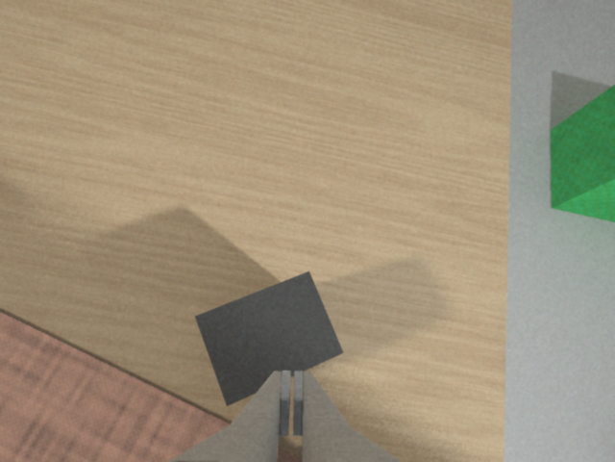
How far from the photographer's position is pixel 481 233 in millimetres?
275

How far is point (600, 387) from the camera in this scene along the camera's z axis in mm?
1074

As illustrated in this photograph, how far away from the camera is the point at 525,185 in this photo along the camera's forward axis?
120.4 centimetres

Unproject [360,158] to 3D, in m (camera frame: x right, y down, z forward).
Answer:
(0.034, -0.047, 0.276)

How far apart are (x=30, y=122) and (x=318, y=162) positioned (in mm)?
169

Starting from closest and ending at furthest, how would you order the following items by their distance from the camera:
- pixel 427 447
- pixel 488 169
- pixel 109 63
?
pixel 427 447 → pixel 109 63 → pixel 488 169

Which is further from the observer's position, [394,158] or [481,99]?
[481,99]

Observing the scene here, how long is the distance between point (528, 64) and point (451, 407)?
4.552 feet

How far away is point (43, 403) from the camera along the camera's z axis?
20.8 centimetres

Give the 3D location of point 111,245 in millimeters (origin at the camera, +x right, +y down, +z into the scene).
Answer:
(-107, 8, 235)

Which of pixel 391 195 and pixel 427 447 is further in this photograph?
pixel 391 195

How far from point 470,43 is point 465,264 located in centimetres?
16.8

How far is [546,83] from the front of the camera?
51.96 inches

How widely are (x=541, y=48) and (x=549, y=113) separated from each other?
0.232 meters

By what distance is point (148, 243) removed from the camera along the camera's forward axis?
239 millimetres

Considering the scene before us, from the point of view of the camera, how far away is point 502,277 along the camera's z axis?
26.8cm

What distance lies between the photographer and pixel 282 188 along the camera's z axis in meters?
0.261
